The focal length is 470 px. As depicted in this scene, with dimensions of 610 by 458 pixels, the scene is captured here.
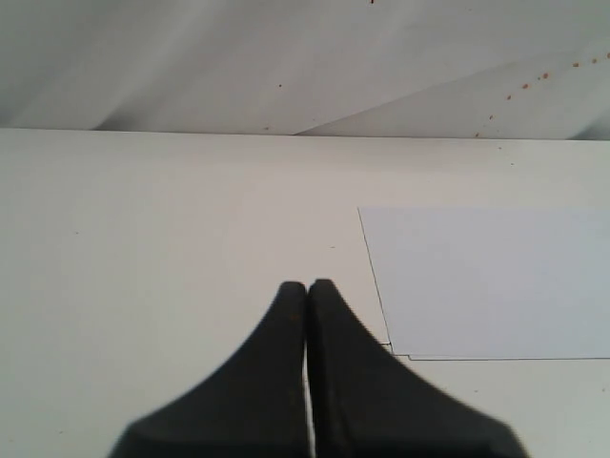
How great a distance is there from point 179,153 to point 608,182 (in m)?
0.572

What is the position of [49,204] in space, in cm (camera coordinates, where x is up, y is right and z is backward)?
(0.4, -28.0, -52.2)

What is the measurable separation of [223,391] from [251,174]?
0.541 metres

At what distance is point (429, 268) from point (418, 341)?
3.74 inches

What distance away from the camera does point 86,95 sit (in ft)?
2.242

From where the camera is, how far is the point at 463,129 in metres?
0.735

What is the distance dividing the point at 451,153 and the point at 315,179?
0.730ft

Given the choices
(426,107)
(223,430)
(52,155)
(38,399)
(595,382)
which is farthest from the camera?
(426,107)

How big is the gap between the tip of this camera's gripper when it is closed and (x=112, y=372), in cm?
27.3

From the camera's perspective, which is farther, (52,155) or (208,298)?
(52,155)

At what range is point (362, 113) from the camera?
71.2cm

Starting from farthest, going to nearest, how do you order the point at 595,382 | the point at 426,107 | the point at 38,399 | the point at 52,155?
the point at 426,107
the point at 52,155
the point at 595,382
the point at 38,399

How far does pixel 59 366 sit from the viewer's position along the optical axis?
13.45 inches

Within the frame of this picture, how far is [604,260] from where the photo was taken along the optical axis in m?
0.473

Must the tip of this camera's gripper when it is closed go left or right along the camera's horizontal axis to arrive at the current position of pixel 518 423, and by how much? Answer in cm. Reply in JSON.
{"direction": "right", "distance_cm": 14.2}

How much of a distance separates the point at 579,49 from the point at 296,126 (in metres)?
0.413

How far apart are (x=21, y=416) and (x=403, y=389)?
1.082 feet

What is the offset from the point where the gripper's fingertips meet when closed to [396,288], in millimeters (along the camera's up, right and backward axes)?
(-41, 82, -304)

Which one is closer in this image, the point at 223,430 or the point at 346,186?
the point at 223,430

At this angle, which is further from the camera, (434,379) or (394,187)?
(394,187)

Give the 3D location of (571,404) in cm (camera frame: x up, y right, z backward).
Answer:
(-13.6, 18.7, -33.0)

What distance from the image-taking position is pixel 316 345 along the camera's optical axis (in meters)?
0.094

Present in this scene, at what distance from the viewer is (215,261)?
0.447 m

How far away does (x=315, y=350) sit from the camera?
97 mm

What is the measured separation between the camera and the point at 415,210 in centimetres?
53.8

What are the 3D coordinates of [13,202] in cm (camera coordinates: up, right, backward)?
(0.6, -31.9, -52.3)

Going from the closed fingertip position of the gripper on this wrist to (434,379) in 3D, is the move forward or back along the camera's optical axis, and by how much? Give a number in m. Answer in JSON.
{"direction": "forward", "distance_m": 0.224}
